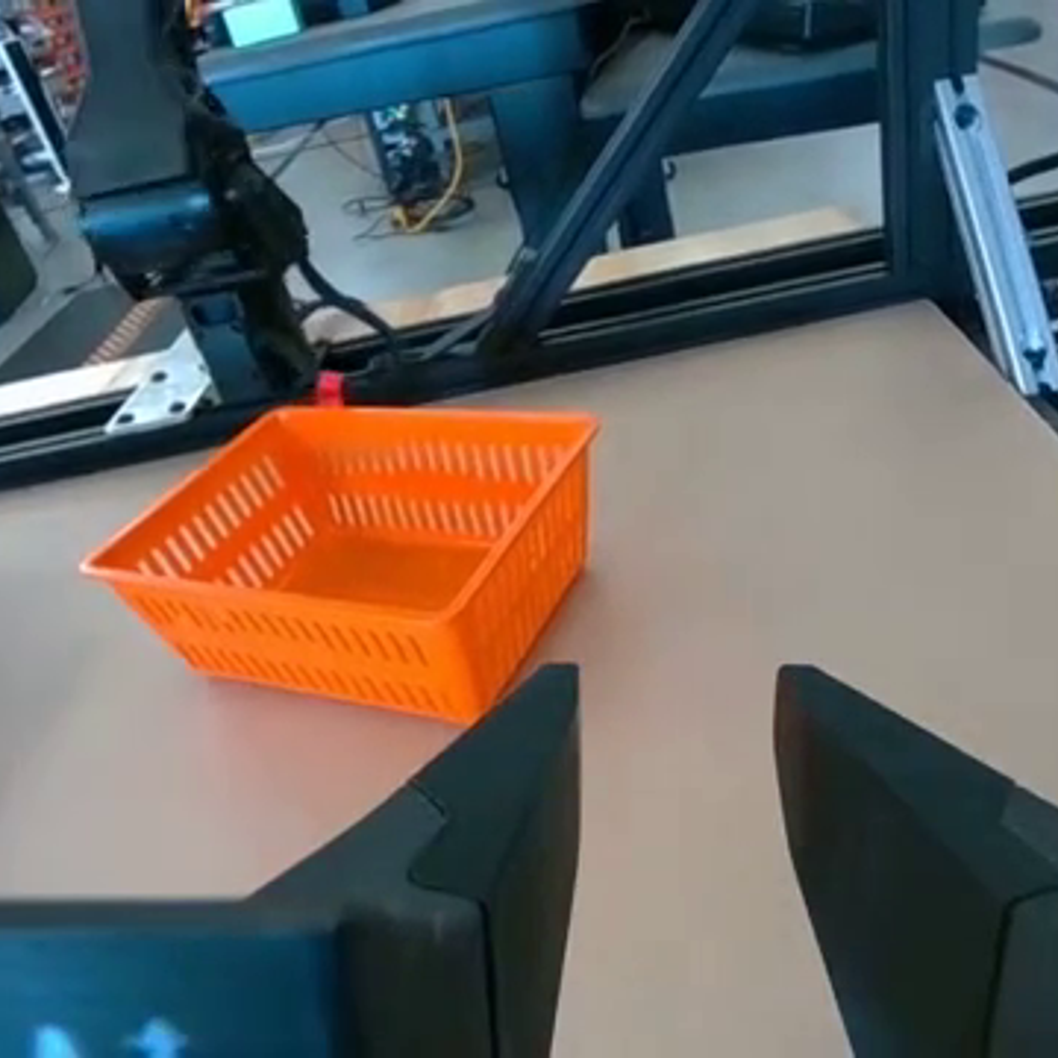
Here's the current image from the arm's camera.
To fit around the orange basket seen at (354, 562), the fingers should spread 16.3 cm.
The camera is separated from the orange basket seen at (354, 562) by 38.8 cm.
